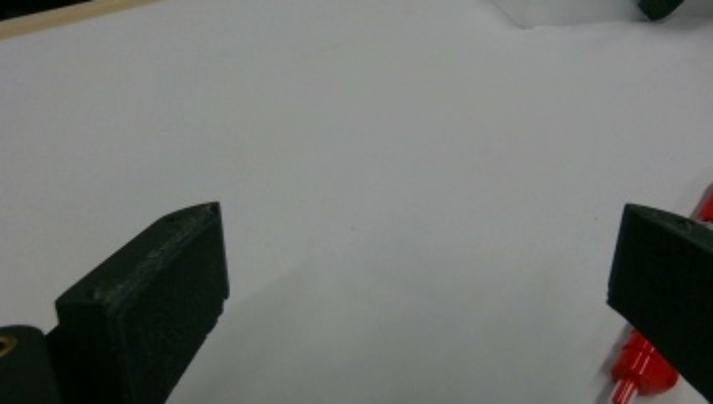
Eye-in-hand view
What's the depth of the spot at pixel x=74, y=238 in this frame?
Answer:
It's about 0.187 meters away.
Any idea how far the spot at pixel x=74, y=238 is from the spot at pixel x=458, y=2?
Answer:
Around 0.315 meters, point to point.
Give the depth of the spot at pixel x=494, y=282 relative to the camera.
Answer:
About 0.163 meters from the camera.
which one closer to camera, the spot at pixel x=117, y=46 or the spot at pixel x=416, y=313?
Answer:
The spot at pixel x=416, y=313 is closer to the camera.
